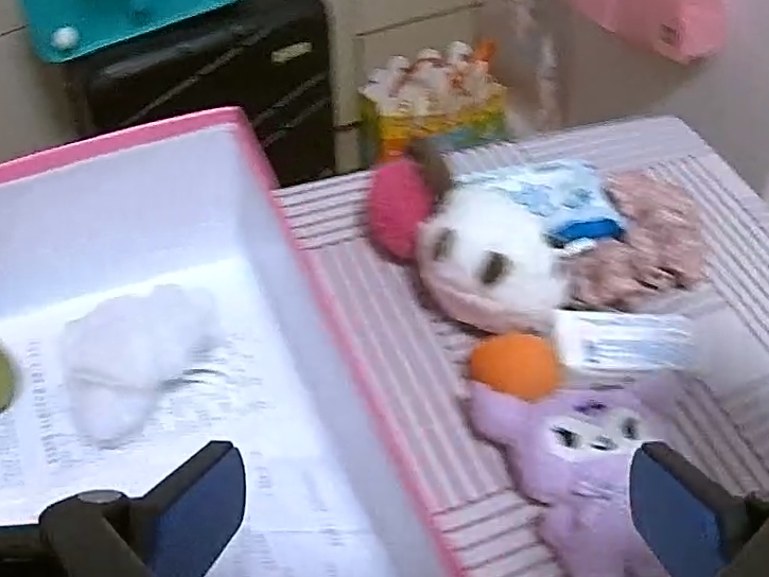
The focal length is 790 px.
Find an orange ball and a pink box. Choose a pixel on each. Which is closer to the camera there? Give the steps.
Orange ball: at (517, 365), depth: about 40.0 cm
Pink box: at (341, 571), depth: about 34.4 cm
Depths: 34.4 < 40.0
Closer to the camera: pink box
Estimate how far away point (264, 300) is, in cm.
45.8
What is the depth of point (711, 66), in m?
1.070
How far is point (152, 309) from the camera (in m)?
0.386
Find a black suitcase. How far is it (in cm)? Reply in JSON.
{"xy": [258, 54], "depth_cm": 98.4}
